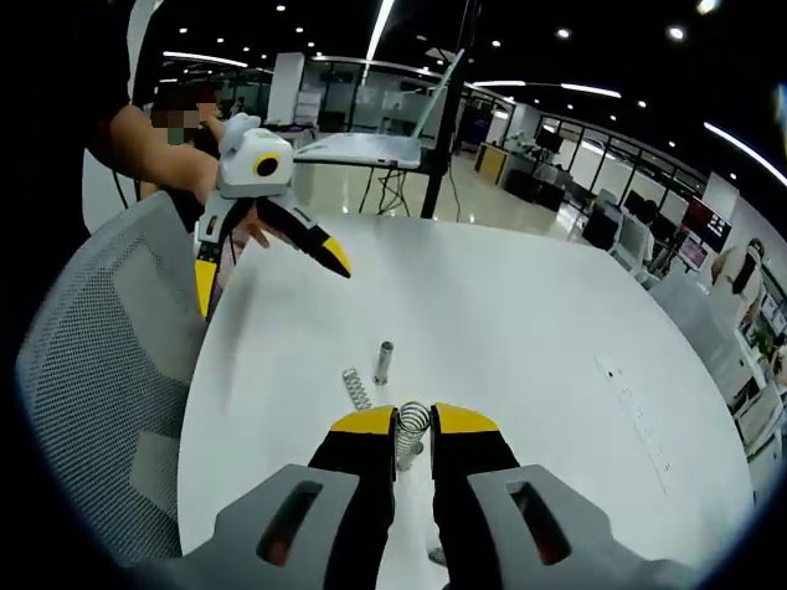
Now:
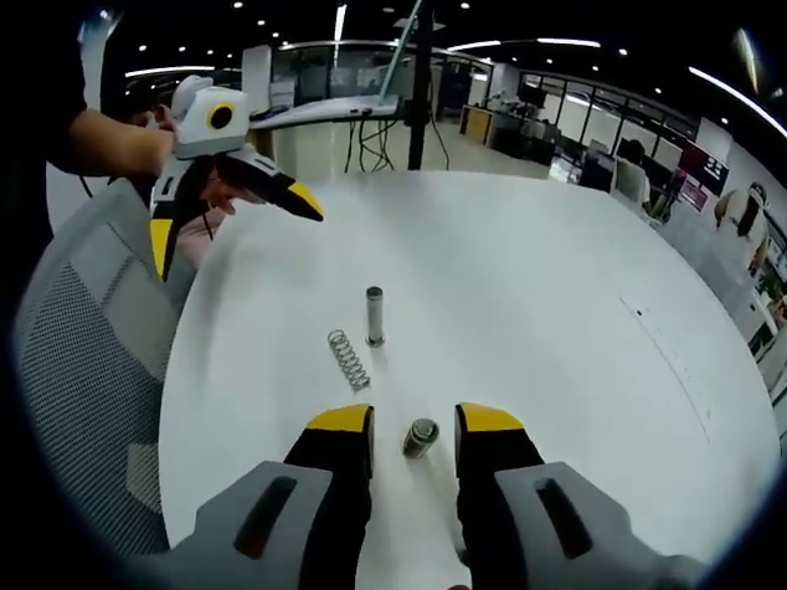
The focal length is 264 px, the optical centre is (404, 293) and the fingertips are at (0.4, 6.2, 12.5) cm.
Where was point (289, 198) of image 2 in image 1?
[322, 252]
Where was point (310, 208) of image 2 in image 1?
[340, 264]
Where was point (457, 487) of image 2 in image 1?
[432, 489]
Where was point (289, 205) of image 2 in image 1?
[321, 258]
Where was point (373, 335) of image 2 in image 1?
[379, 376]
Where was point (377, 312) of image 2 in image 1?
[386, 361]
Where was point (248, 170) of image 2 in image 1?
[286, 217]
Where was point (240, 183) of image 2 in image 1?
[277, 226]
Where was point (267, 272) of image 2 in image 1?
[291, 309]
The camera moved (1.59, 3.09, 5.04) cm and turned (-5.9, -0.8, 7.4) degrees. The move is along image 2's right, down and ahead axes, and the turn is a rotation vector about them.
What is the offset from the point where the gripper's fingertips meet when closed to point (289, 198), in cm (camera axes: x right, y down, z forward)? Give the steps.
Match in image 1: (322, 252)
Lens distortion: too large to triangulate
Estimated depth ≈ 21.5 cm
Right of the camera ≈ -10.6 cm
Down from the camera ≈ -8.7 cm
From the fingertips = (right, down, depth) - fingertips = (-10.6, -8.7, 21.5) - (0.4, 6.2, 12.5) = (-11.0, -14.9, 9.0) cm
Between the fingers? no
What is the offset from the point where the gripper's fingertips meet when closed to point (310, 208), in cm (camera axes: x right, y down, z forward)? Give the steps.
Match in image 1: (340, 264)
Lens distortion: too large to triangulate
Estimated depth ≈ 22.6 cm
Right of the camera ≈ -8.8 cm
Down from the camera ≈ -7.9 cm
From the fingertips = (right, down, depth) - fingertips = (-8.8, -7.9, 22.6) - (0.4, 6.2, 12.5) = (-9.2, -14.1, 10.1) cm
Between the fingers? no
